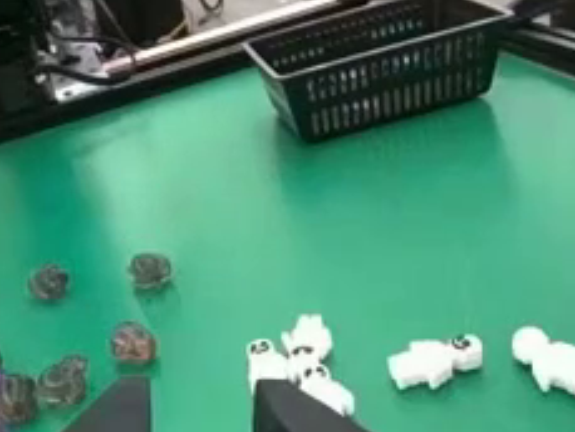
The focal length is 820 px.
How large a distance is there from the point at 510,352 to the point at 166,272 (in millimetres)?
176

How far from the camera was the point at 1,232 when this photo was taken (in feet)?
1.680

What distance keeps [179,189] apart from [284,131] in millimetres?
93

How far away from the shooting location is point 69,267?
459mm

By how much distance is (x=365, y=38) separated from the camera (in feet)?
2.128

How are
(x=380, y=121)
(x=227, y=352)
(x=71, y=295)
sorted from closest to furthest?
(x=227, y=352) → (x=71, y=295) → (x=380, y=121)

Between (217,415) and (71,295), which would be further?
(71,295)

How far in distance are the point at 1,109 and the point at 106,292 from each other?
30.7cm

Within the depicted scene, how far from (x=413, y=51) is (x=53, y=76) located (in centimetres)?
31.3

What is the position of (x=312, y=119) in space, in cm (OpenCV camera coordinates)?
(1.3, -6.2, 54.9)

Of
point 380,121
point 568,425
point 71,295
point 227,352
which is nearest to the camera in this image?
point 568,425

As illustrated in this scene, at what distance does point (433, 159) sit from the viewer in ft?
1.649

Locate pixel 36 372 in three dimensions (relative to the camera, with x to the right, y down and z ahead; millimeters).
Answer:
(-121, 76, 376)

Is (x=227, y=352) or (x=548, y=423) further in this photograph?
(x=227, y=352)

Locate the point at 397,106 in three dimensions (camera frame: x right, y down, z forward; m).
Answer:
(0.068, -0.070, 0.561)

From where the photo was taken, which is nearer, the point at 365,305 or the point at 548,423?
the point at 548,423

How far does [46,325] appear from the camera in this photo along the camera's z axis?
0.409 meters

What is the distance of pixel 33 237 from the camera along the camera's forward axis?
1.632ft

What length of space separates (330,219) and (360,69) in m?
0.126

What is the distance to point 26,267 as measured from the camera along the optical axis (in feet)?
1.528

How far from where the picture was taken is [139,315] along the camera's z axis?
406mm

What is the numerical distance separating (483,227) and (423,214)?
0.107 feet

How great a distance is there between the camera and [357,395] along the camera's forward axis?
0.336 meters
